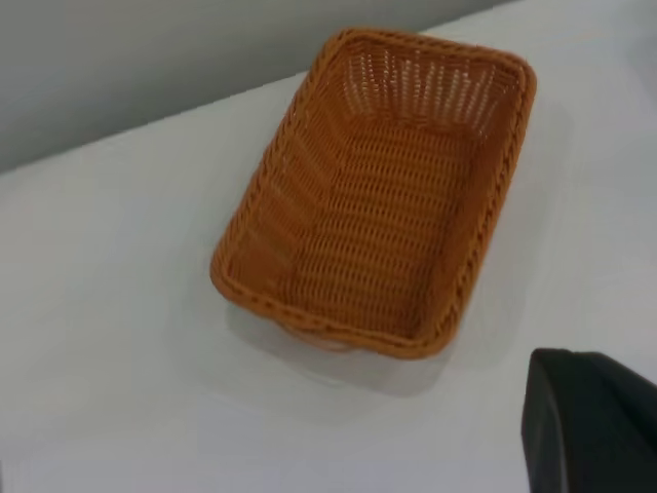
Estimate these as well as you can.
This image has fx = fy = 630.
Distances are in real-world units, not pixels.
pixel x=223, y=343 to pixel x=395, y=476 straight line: 7.4 in
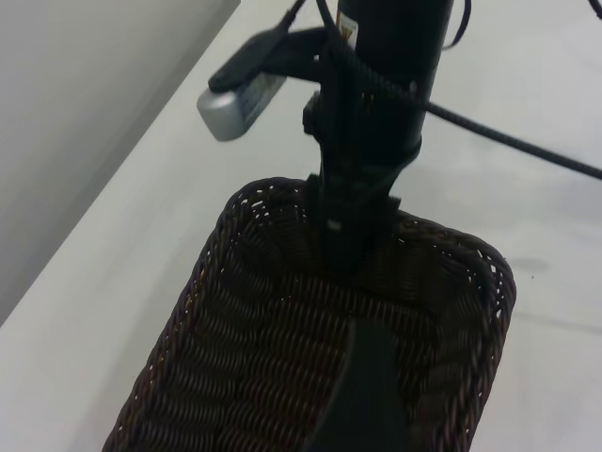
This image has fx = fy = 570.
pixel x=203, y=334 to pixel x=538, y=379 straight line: 10.8 in
